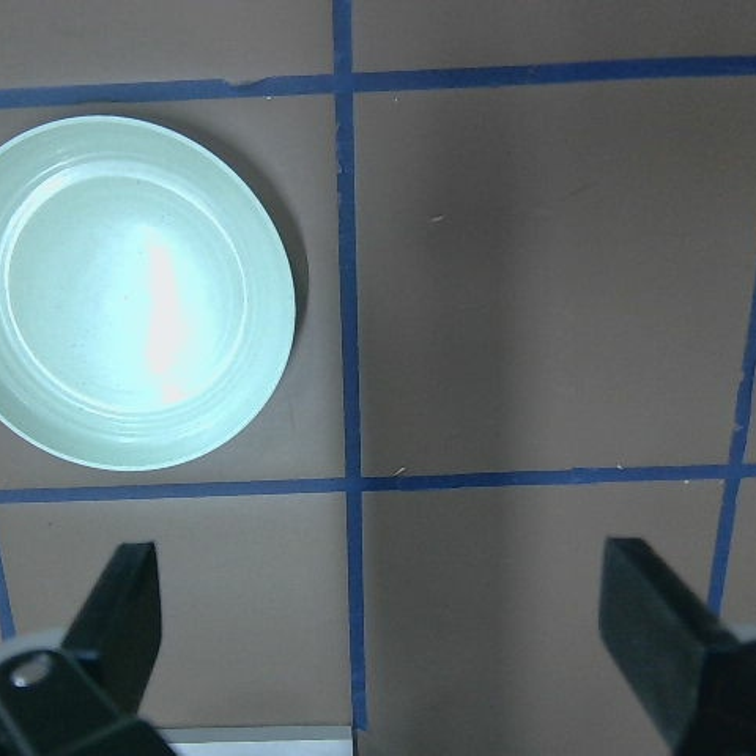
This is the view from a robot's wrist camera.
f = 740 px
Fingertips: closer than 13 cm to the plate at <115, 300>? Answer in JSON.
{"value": false}

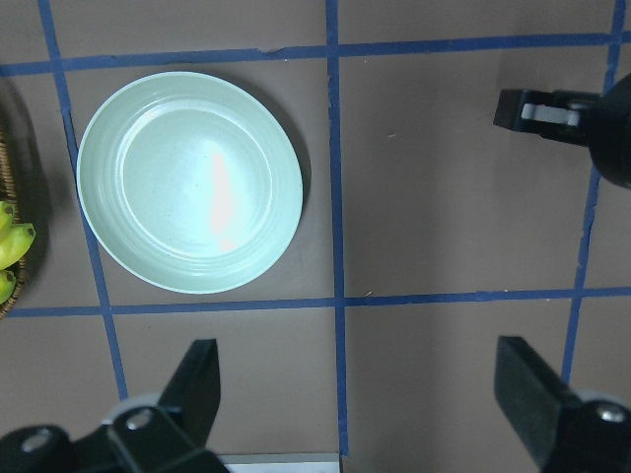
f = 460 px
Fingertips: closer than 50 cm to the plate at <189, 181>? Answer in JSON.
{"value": true}

